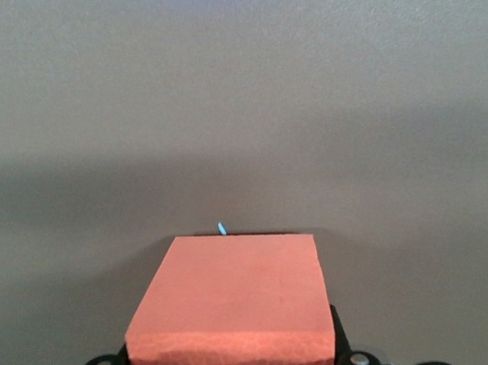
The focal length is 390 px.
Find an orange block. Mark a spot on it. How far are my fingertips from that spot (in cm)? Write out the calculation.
Where the fingertips would meet: at (242, 320), depth ≈ 16.4 cm
Orange block: at (231, 335), depth ≈ 10.5 cm
Forward = object depth - fingertip depth = 10.5 - 16.4 = -5.9 cm
Right of the fingertips ≈ 0.1 cm
Down from the fingertips ≈ -1.7 cm
Straight-line distance = sqrt(forward^2 + right^2 + down^2) = sqrt((-5.9)^2 + 0.1^2 + (-1.7)^2) = 6.1 cm
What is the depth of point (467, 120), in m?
0.169
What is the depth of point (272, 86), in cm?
16.0
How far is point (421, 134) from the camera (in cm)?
17.0
